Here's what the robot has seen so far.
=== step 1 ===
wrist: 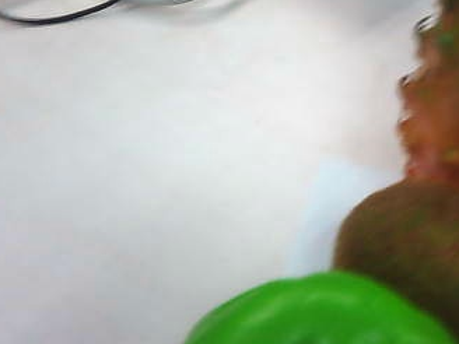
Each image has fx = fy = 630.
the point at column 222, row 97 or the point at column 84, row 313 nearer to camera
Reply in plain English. The point at column 84, row 313, by the look of it.
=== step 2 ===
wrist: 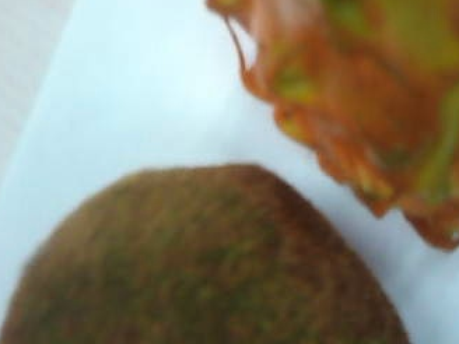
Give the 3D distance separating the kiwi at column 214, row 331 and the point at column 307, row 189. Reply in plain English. Best guess: 2.4 inches.
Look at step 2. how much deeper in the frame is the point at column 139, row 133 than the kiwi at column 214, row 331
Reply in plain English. 2.3 inches farther.
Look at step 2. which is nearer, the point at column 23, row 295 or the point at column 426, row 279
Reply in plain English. The point at column 23, row 295, I think.
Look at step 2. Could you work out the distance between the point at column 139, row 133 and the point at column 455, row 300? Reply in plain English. Just about 2.9 inches.
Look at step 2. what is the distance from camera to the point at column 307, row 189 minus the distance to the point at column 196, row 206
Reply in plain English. About 2.0 inches.
